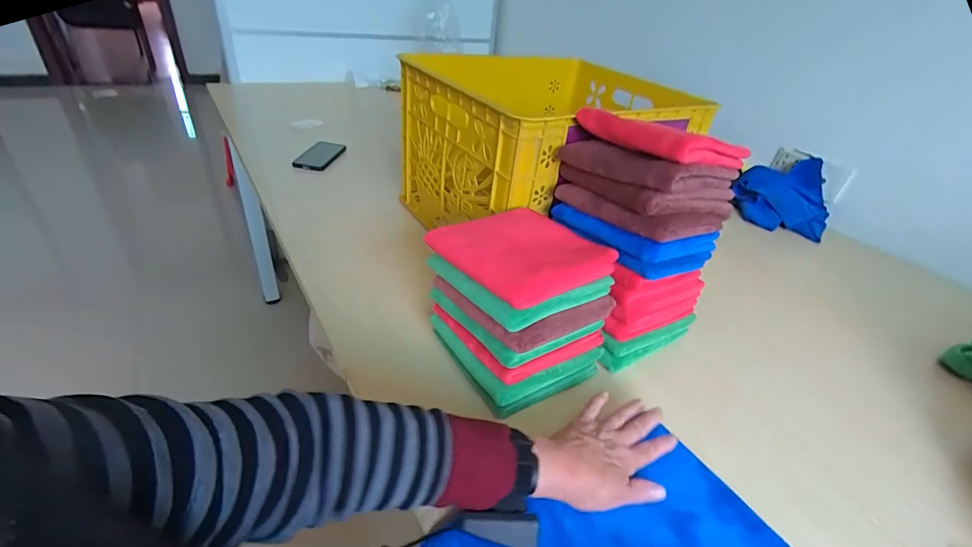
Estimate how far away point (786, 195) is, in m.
1.028
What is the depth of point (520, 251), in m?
0.489
